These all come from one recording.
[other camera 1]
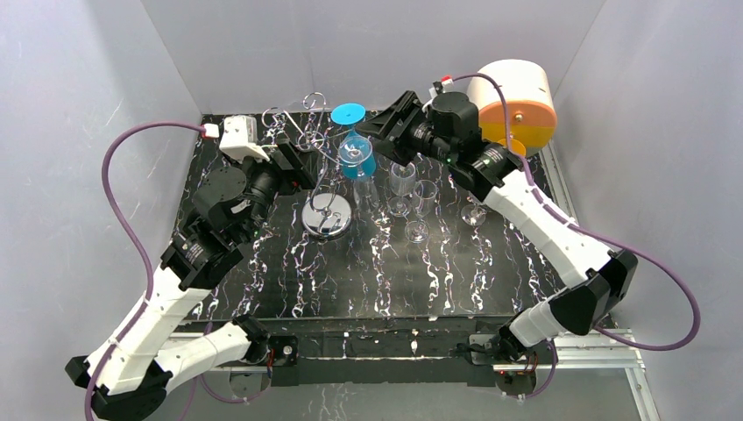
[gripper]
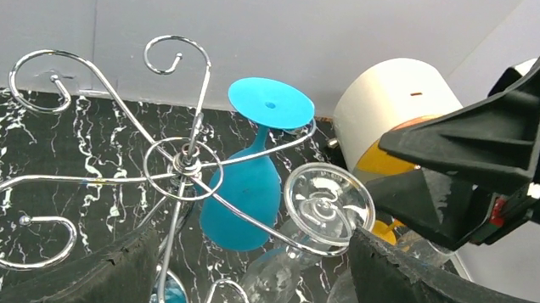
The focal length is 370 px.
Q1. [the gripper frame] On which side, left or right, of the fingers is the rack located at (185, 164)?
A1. left

